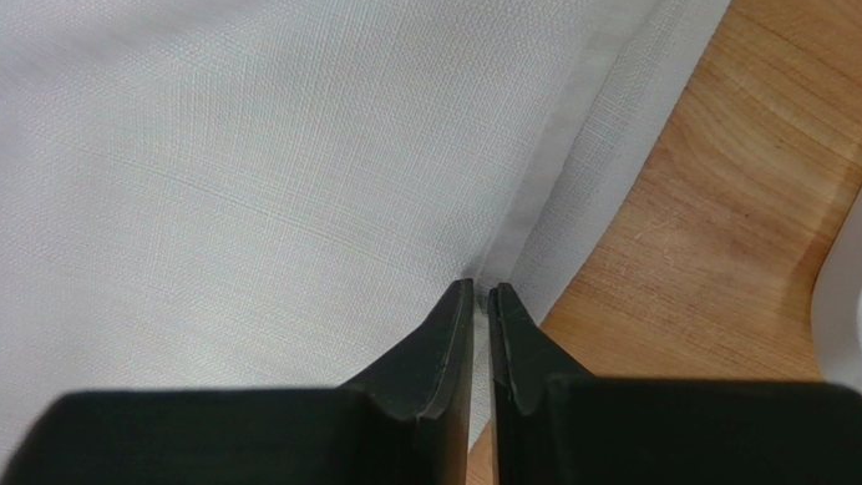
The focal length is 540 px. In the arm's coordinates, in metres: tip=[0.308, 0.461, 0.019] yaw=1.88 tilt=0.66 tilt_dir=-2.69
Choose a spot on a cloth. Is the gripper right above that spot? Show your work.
Cloth: pixel (297, 125)
Spot straight below the gripper: (478, 290)
Gap right in the picture ≈ -0.048 m
Gap up in the picture ≈ 0.047 m
Picture right, in the arm's axes = (cos(yaw), sin(yaw)) = (cos(1.88), sin(1.88)) = (-0.304, 0.953)
Picture up, in the arm's axes = (-sin(yaw), cos(yaw)) = (-0.953, -0.304)
Move = gap right × picture right + gap up × picture up = -0.048 × (-0.304, 0.953) + 0.047 × (-0.953, -0.304) = (-0.030, -0.060) m
Goal = tip + move = (0.308, 0.461) + (-0.030, -0.060) = (0.278, 0.401) m
Length of the move = √((-0.030)² + (-0.060)²) = 0.067 m
Lined up (within 0.02 m)? 0.067 ≥ 0.02, so no
